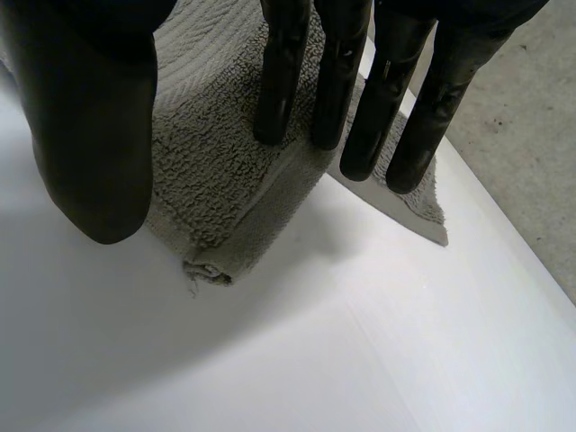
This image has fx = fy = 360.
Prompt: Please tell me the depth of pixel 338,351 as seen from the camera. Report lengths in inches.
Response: Around 5.6 inches.

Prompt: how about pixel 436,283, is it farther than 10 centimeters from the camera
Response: Yes.

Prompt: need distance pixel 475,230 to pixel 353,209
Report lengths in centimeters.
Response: Around 22.7 centimeters.

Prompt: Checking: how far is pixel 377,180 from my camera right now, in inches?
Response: Around 9.4 inches.

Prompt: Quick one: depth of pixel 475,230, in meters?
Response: Around 0.367 meters.

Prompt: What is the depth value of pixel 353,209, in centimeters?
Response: Around 20.5 centimeters.

